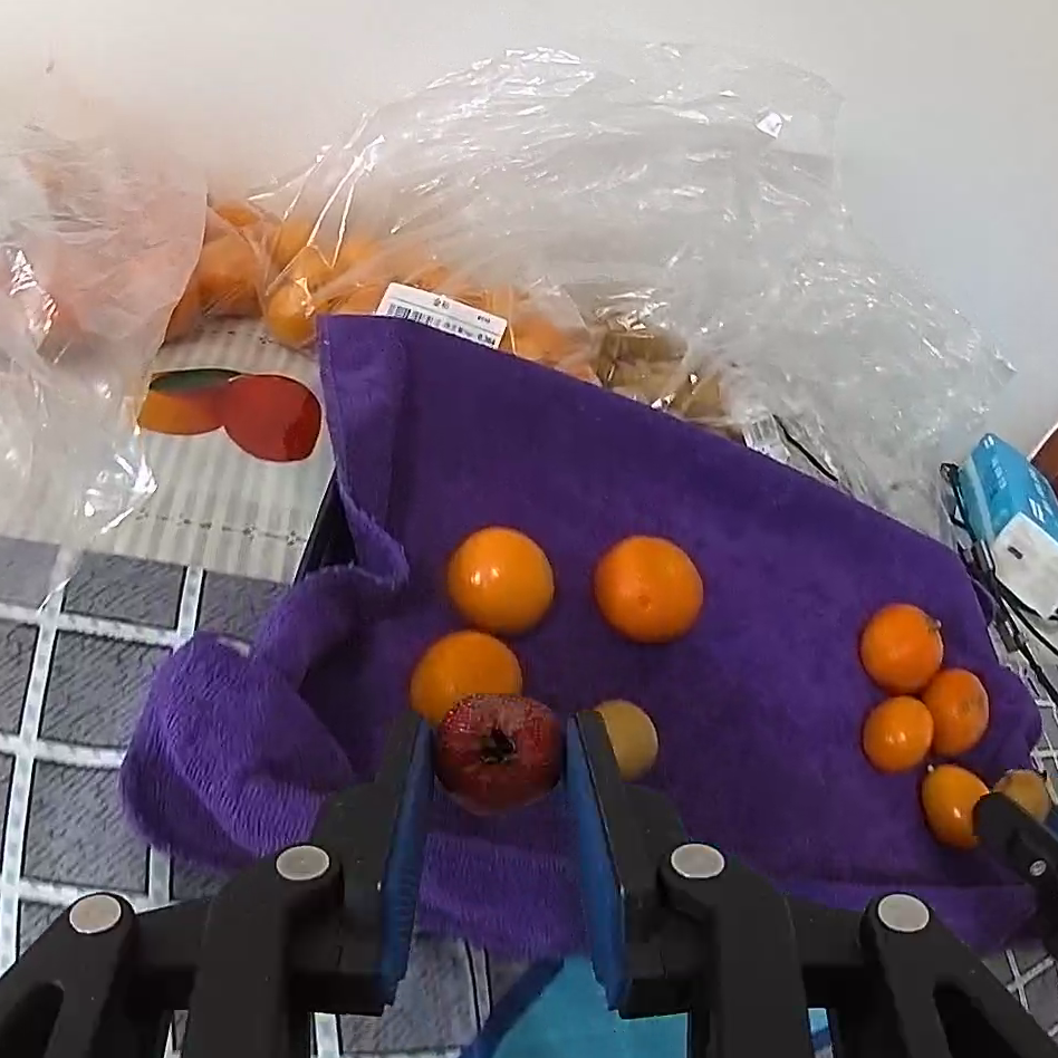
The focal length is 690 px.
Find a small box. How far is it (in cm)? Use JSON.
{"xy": [1011, 505], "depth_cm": 40.4}
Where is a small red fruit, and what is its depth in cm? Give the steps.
Position in the image: (497, 751)
Endpoints: (498, 695), (498, 811)
Size in pixels = 811 - 695 = 116 px
True size ~ 2.0 cm
Distance from the camera = focal length * true size / size in pixels = 690 * 2.0 / 116 = 11.9 cm
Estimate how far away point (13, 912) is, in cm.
12.3
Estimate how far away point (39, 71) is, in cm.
24.0
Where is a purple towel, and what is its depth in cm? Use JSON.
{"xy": [453, 440], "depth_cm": 27.2}
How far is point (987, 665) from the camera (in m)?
0.284
